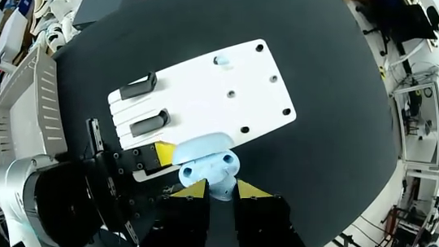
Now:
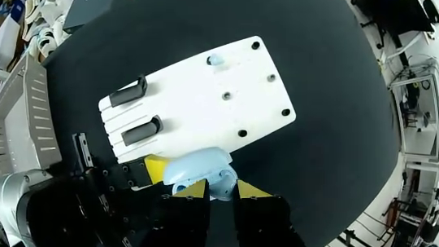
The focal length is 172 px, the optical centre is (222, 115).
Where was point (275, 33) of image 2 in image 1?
[279, 37]
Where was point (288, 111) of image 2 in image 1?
[288, 110]
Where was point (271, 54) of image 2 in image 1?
[274, 56]
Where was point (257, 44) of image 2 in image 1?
[261, 46]
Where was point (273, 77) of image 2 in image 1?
[275, 78]
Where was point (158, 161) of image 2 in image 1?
[167, 145]
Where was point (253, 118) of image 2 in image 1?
[255, 116]
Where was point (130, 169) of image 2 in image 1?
[140, 152]
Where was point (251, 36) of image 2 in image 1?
[256, 39]
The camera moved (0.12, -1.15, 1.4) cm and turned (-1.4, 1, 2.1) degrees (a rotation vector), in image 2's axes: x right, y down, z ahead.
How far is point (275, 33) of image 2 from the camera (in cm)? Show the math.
Match in image 1: (279, 37)
Lens distortion: too large to triangulate
Estimated depth ≈ 28.4 cm
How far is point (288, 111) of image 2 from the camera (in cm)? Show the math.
Match in image 1: (288, 110)
Lens distortion: small
Without the rotation = (288, 110) rotated by (1.4, -1, -2.1) degrees = (284, 103)
Shift in y = 103 - 111 = -8 px, too small to triangulate
Estimated depth ≈ 26.2 cm
